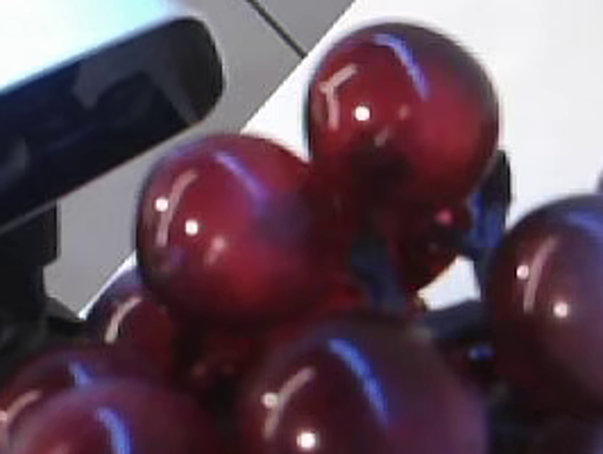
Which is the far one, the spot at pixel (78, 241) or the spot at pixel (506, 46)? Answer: spot at pixel (78, 241)
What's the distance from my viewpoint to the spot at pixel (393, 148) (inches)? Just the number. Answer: 3.8
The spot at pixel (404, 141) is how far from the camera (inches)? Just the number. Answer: 3.8
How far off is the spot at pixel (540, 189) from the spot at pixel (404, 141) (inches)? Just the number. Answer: 21.0
